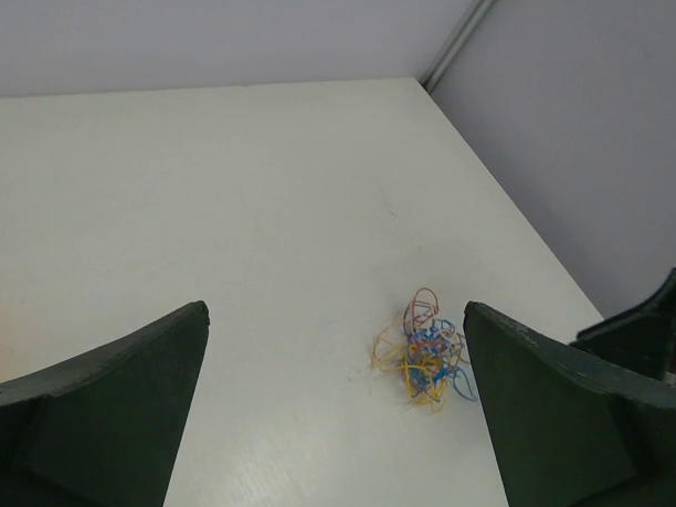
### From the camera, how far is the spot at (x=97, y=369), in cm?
9 cm

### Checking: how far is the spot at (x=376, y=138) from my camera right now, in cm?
74 cm

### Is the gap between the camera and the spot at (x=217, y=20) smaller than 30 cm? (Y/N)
N

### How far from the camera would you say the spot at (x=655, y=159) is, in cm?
67 cm

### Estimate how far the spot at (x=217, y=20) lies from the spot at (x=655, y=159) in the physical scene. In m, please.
0.68 m

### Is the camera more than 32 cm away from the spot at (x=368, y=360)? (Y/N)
Y

